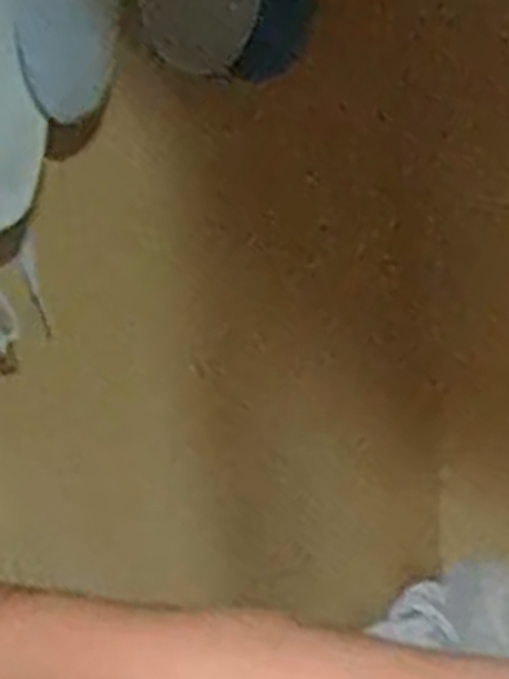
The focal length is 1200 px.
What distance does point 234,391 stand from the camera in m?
0.930

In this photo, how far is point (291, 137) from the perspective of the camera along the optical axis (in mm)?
820

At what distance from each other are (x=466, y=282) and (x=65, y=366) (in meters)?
0.321

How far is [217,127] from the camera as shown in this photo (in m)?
0.786

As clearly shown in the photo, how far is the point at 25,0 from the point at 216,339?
1.204 feet

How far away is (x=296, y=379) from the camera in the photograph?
0.943 metres

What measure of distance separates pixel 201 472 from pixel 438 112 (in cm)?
33.2

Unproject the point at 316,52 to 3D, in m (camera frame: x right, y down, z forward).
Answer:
(0.042, -0.192, 0.790)

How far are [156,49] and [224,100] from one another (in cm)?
7.7

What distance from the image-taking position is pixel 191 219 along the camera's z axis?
2.705 feet

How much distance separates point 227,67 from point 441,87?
0.587 feet

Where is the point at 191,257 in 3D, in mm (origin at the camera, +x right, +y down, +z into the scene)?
(-45, -58, 847)

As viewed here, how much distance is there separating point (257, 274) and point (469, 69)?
8.39 inches

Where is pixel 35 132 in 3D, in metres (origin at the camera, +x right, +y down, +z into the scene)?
(-0.111, -0.105, 0.600)

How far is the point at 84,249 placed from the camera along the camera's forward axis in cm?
79.1

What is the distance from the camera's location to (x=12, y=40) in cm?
58.3

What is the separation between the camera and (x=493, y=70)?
2.797ft

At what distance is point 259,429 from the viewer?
37.50 inches
